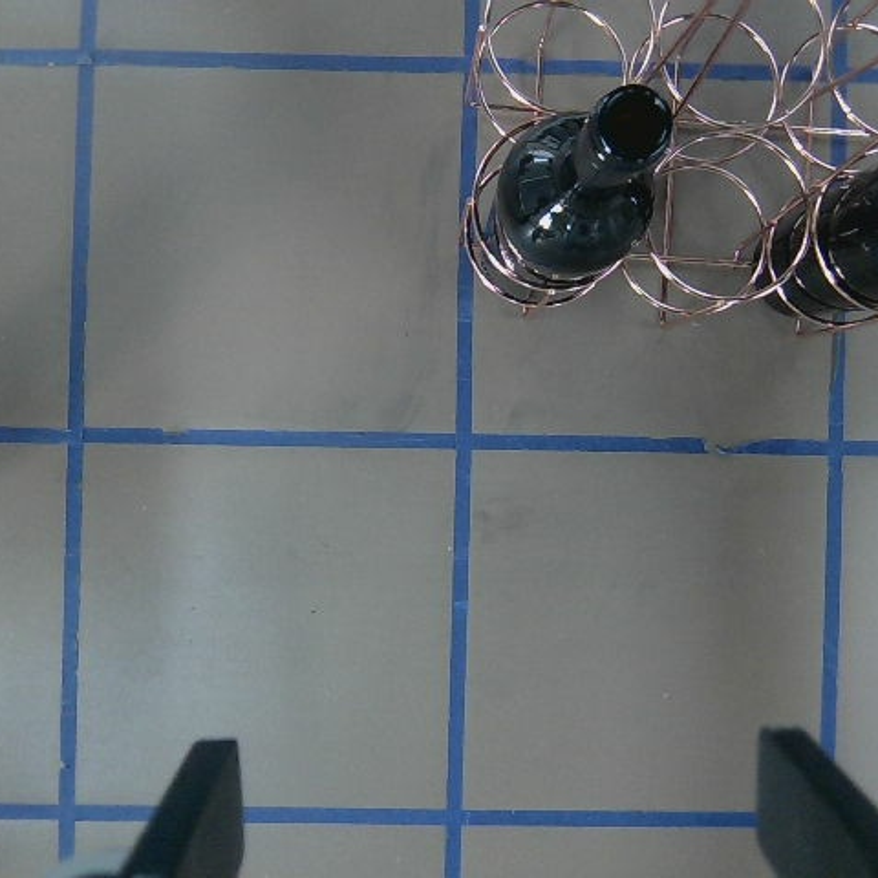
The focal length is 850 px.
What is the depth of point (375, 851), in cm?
53.6
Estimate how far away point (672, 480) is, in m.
0.54
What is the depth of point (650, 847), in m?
0.54
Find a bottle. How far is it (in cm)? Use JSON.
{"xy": [575, 196], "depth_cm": 35.0}
